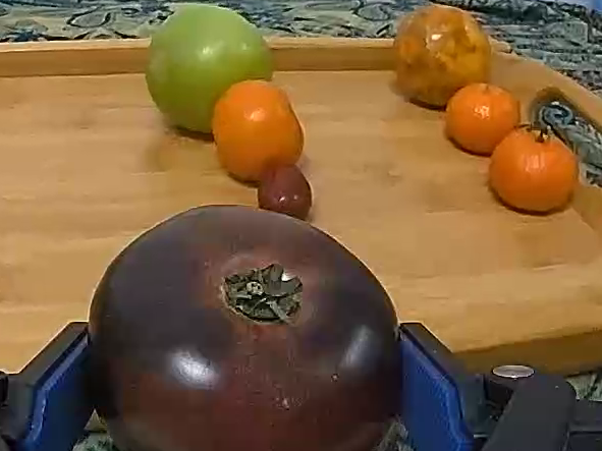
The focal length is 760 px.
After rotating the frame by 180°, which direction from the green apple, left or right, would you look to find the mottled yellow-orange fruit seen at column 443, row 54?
left
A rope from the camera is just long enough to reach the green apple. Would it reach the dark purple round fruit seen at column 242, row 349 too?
yes
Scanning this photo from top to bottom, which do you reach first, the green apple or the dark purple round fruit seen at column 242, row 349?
the green apple
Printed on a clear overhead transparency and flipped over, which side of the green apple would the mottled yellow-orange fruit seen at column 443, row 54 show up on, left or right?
left
